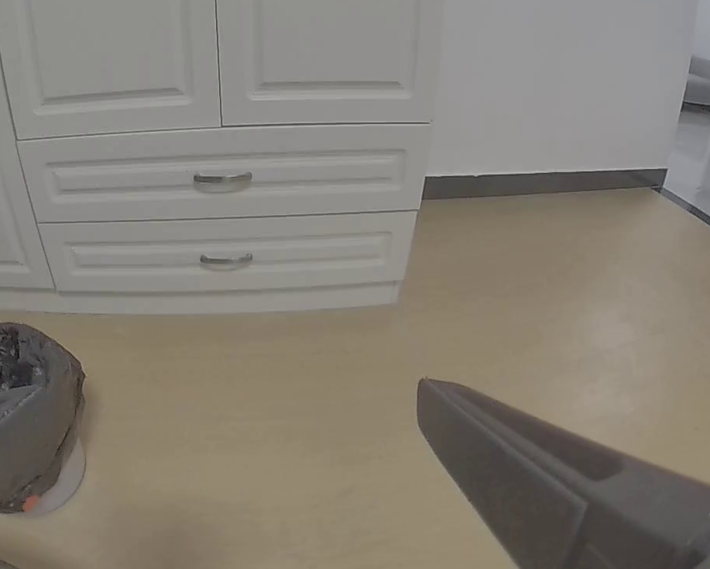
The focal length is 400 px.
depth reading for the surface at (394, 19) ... 599 mm
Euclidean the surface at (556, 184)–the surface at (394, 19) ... 1292 mm
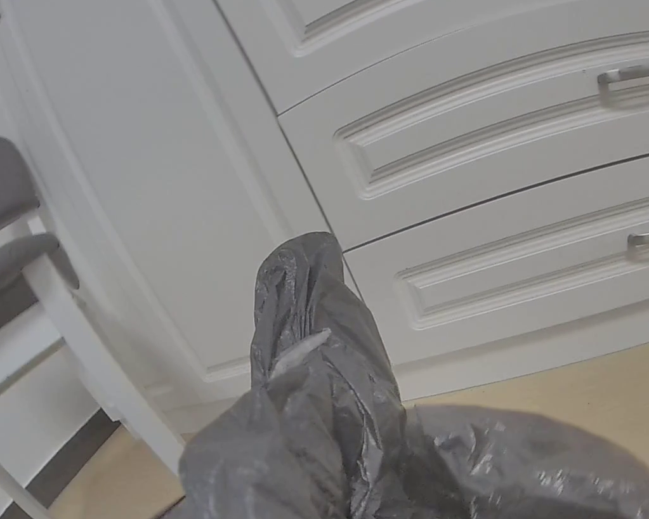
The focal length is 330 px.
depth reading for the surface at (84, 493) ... 590 mm
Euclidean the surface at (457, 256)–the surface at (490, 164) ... 112 mm
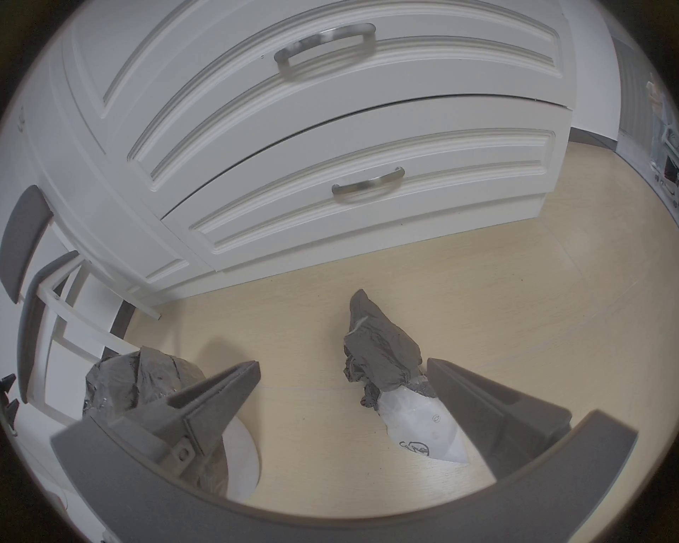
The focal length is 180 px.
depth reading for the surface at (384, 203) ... 281 mm
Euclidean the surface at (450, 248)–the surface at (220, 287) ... 608 mm
